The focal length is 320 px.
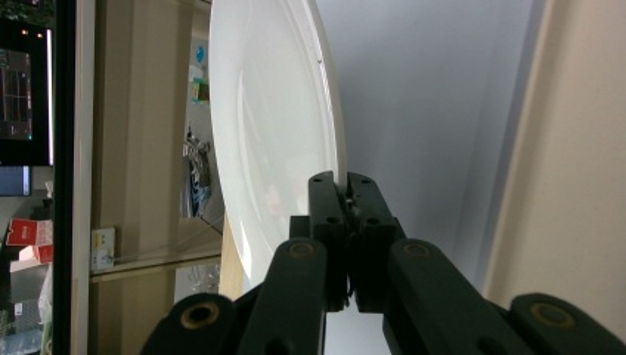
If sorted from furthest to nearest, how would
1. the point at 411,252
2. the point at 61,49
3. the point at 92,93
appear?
the point at 92,93
the point at 61,49
the point at 411,252

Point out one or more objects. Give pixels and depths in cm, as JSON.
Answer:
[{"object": "pale worktop", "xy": [428, 110], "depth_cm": 18.4}]

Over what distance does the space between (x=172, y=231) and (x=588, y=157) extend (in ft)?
5.135

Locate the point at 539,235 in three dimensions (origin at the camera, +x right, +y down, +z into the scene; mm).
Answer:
(101, 26, 141)

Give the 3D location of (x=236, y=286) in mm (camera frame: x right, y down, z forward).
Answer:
(-90, 127, 375)

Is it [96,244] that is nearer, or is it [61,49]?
[61,49]

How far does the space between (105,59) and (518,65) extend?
141.3cm

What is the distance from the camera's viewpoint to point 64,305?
823 millimetres

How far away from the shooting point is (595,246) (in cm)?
12.7

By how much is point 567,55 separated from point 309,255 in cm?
14.4

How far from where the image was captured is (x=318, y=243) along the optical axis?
76 millimetres

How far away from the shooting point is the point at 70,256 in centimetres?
81.8

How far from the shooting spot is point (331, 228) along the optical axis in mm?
82

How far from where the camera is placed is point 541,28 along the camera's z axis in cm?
13.8

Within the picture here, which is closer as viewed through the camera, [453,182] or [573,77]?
[573,77]

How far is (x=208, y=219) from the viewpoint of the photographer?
200.2 centimetres

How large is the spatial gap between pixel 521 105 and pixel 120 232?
4.930ft

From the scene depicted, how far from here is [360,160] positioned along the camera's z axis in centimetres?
22.1
